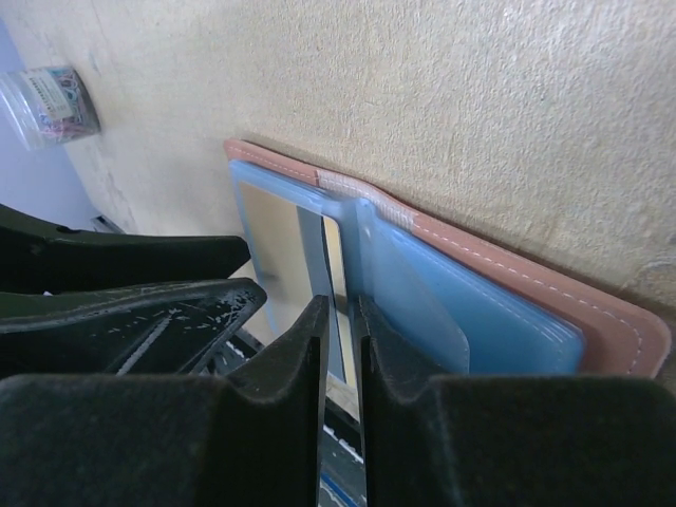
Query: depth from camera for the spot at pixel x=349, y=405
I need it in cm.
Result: 21.1 centimetres
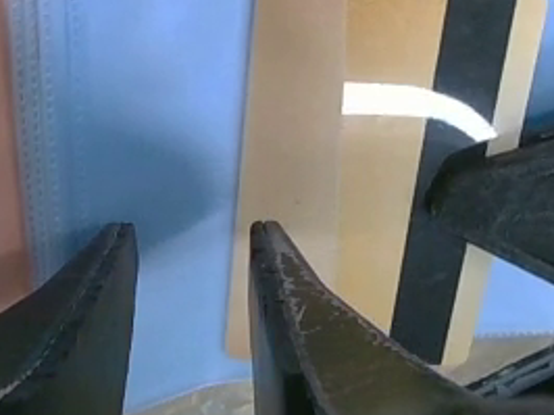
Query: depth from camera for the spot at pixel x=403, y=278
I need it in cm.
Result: 17.5 centimetres
